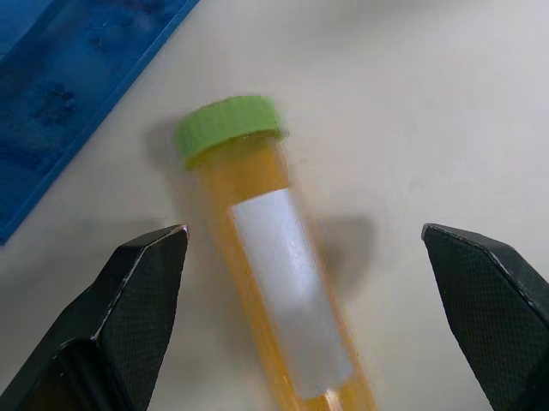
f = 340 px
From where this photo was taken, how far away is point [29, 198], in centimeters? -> ~11.9 centimeters.
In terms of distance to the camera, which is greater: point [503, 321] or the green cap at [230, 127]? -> The green cap at [230, 127].
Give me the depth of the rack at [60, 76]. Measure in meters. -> ~0.124 meters.
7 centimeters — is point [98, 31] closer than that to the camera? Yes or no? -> No.
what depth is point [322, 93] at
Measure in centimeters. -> ~12.7 centimeters.
